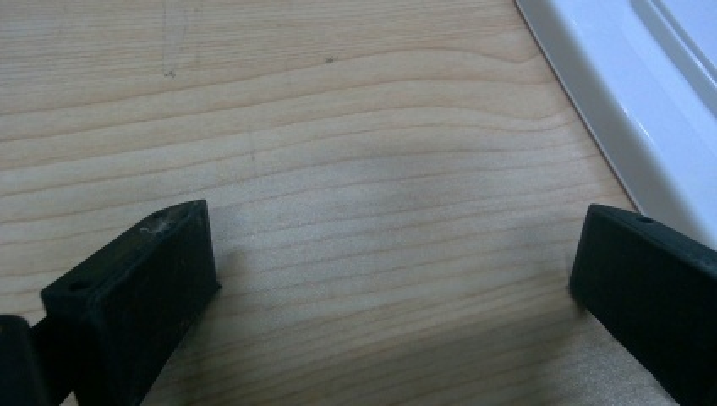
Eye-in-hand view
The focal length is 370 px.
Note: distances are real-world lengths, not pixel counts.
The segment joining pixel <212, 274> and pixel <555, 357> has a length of 8.4 centimetres.
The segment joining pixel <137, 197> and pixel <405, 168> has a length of 7.9 centimetres.
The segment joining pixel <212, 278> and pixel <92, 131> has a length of 7.1 centimetres.
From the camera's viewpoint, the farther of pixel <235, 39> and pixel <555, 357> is pixel <235, 39>.
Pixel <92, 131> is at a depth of 11.5 centimetres.
